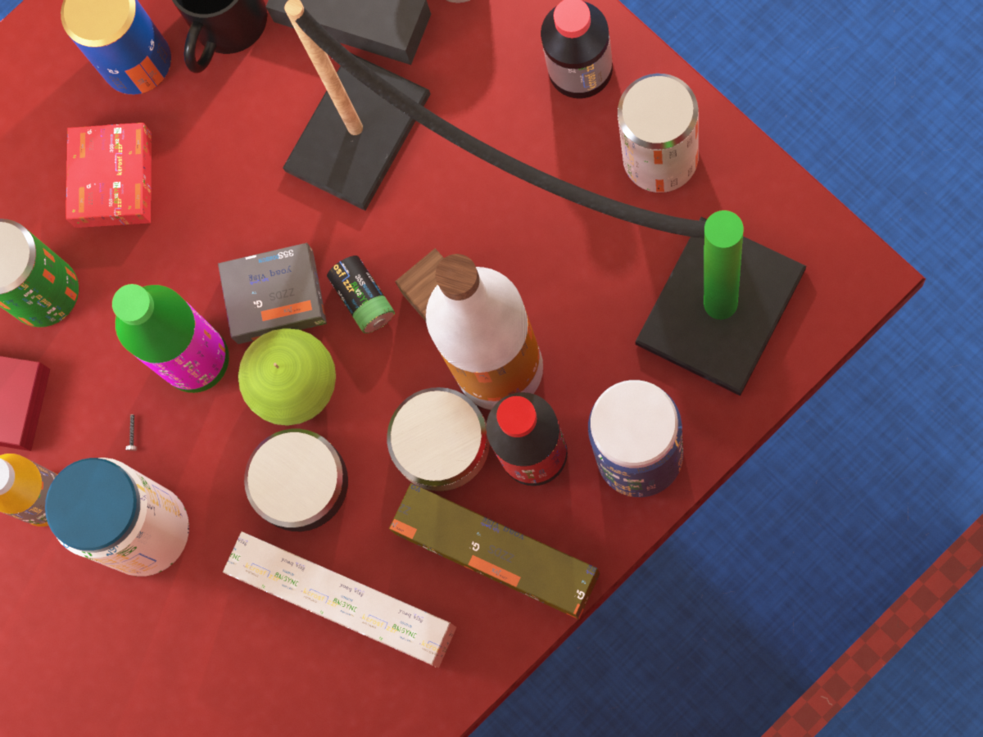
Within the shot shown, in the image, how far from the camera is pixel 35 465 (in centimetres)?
158.6

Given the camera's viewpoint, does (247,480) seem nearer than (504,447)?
No

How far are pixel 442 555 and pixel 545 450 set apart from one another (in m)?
0.156

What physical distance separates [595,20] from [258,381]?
0.416 metres

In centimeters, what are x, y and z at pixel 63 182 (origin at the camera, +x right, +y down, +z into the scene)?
(-39.0, -17.0, 172.3)

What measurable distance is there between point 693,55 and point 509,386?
102.4 cm

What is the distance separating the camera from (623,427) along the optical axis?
1.468 m

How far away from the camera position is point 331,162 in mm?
1683

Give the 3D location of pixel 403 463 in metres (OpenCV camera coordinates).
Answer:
(-0.074, 0.080, 1.595)

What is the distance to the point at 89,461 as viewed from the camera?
150.1cm

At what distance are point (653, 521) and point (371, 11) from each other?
518 mm

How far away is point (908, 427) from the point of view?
231.9 cm

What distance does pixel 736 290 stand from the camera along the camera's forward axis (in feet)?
5.059

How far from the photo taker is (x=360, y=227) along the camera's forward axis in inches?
66.26

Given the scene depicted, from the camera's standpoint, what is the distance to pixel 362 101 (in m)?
1.693

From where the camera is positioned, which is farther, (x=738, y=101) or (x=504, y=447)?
(x=738, y=101)

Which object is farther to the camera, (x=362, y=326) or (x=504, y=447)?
(x=362, y=326)

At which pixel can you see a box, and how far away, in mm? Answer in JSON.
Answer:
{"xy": [340, 599], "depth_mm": 1567}

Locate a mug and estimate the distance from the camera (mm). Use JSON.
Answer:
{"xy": [220, 27], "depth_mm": 1676}
